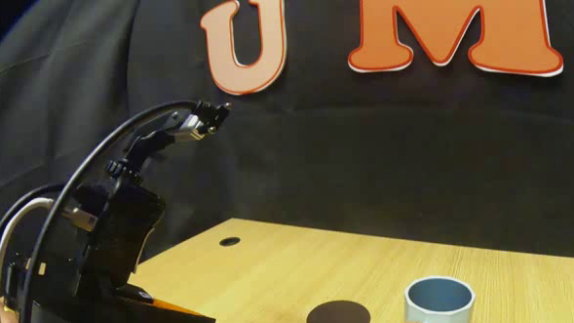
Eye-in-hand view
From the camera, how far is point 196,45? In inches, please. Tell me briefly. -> Relative to the camera, point 196,45 sits at a depth of 29.0 inches.
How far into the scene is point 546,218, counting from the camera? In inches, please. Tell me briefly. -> The camera is separated from point 546,218 by 15.9 inches.
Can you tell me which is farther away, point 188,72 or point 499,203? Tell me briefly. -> Of the pair point 188,72 and point 499,203, the one farther out is point 188,72.
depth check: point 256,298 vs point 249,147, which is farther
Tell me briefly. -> Of point 256,298 and point 249,147, the camera is farther from point 249,147.
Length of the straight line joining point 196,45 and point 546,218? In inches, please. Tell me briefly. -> The distance separating point 196,45 and point 546,218 is roughly 35.3 inches.
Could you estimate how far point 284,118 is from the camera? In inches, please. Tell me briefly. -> The z-distance from the camera to point 284,118 is 25.7 inches.
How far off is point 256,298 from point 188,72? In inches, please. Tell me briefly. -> Straight-line distance, point 188,72 to point 256,298: 25.3 inches.
